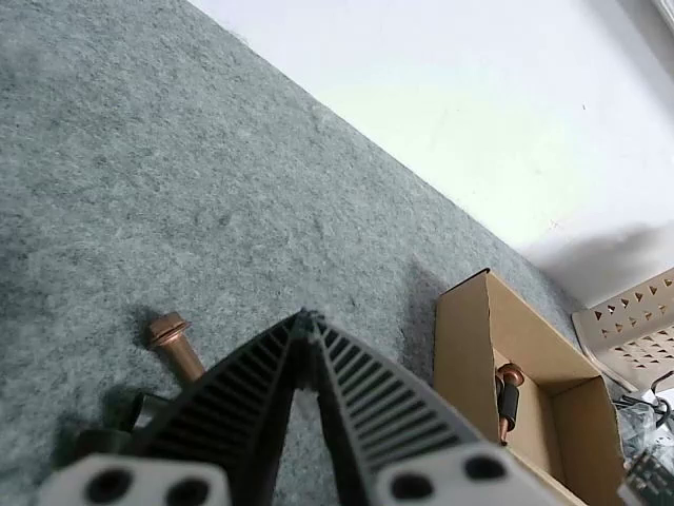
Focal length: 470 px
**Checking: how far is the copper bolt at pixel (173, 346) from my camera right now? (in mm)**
Depth: 195 millimeters.

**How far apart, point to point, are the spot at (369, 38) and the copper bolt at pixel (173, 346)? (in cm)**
roughly 30.9 centimeters

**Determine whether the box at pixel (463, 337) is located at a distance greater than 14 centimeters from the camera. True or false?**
true

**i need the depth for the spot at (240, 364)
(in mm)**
I'd estimate 108 millimeters.

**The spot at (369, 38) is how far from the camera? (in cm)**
Its depth is about 39.5 centimeters.

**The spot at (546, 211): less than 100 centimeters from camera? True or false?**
true

